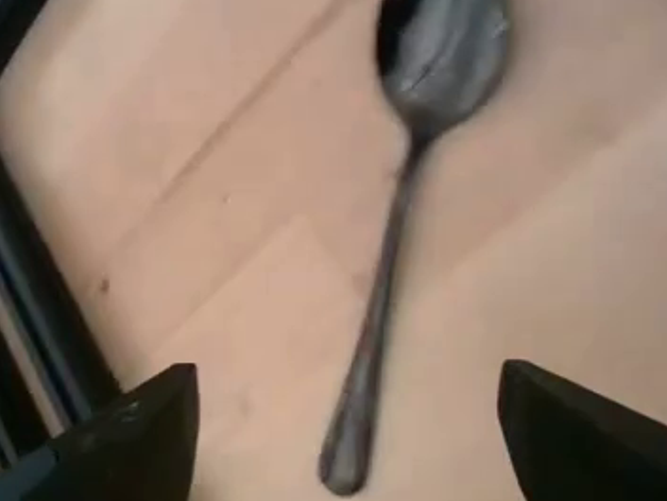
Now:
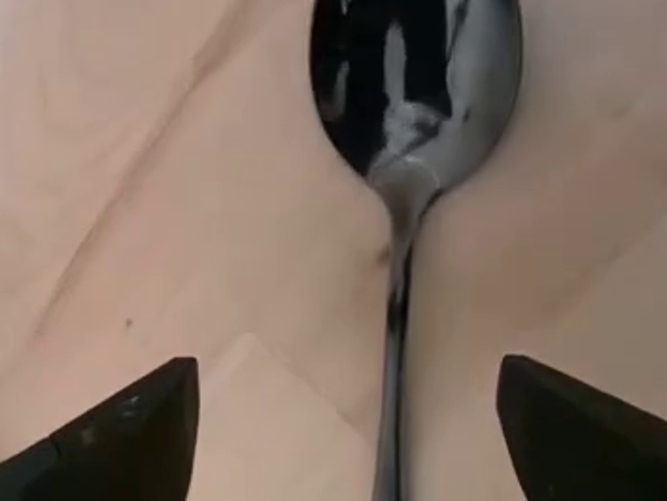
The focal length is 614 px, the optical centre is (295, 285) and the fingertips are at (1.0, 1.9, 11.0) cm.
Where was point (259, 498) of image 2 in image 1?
[281, 337]
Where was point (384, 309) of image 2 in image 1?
[388, 212]
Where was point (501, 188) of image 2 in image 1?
[485, 130]
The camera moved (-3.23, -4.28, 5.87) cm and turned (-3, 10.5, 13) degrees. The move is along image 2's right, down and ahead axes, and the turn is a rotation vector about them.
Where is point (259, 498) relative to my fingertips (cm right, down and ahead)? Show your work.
Match in image 1: (281, 337)
Lens distortion: small
Corrected for the turn = (281, 337) rotated by (3, -10.5, -13) degrees = (177, 320)
Parallax in y = 320 - 498 = -178 px
Pixels from centre = 320 - 285 = 35 px
Depth = (focal length * move down - pixels from centre * move ahead) / parallax = (614 * (-4.28) - 35 * 5.87) / (-178) = (-2627.92 - 205.45) / (-178) = -2833.37 / (-178) = 15.9 cm
Right of the camera = (x - centre x) * depth / focal length = (259 - 295) * 15.9 / 614 = -0.9 cm
Down from the camera = (y - centre y) * depth / focal length = (498 - 285) * 15.9 / 614 = 5.5 cm
From the fingertips = (right, down, depth) - fingertips = (-0.9, 5.5, 15.9) - (1.0, 1.9, 11.0) = (-1.9, 3.6, 4.9) cm
If I closed now, would that point be between the fingertips? no
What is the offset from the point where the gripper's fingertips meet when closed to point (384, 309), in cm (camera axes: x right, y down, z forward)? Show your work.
Match in image 1: (388, 212)
Lens distortion: small
Corrected for the turn = (388, 212) rotated by (3, -10.5, -13) degrees = (254, 174)
Parallax in y = 174 - 309 = -135 px
Pixels from centre = 174 - 285 = -111 px
Depth = (focal length * move down - pixels from centre * move ahead) / parallax = (614 * (-4.28) - (-111) * 5.87) / (-135) = (-2627.92 - (-651.57)) / (-135) = -1976.35 / (-135) = 14.6 cm
Right of the camera = (x - centre x) * depth / focal length = (384 - 295) * 14.6 / 614 = 2.1 cm
Down from the camera = (y - centre y) * depth / focal length = (309 - 285) * 14.6 / 614 = 0.6 cm
From the fingertips = (right, down, depth) - fingertips = (2.1, 0.6, 14.6) - (1.0, 1.9, 11.0) = (1.1, -1.3, 3.6) cm
If I closed now, would that point be between the fingertips? no
